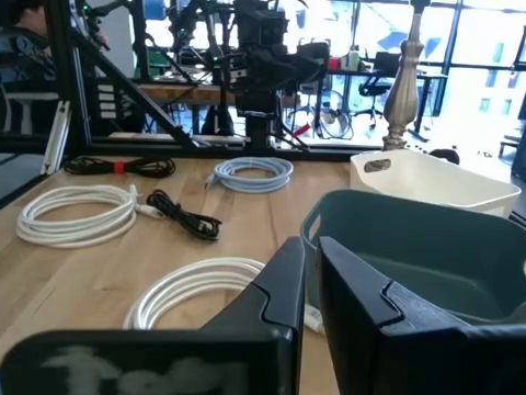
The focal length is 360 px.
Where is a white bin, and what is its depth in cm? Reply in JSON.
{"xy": [400, 173], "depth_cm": 54.4}
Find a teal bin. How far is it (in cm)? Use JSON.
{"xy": [454, 252], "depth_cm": 38.6}
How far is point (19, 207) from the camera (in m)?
0.493
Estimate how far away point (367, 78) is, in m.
4.032
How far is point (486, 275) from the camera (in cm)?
37.2
